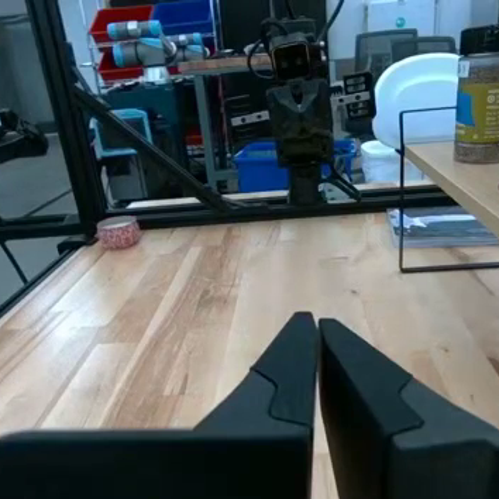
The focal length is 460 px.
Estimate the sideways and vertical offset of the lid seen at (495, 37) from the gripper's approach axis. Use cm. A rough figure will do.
right: 16, up: 9
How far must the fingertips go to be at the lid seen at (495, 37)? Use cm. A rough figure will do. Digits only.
34
